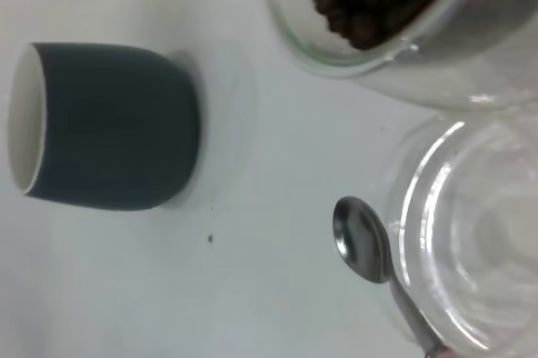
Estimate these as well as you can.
### A person stands in front of the camera, facing it. Which of their hands, left or right, is nearer to the cup?
Right.

### Suppose two grippers wait at opposite side edges of the image. Which one, left or right, has the shorter reach to the cup?
Left.

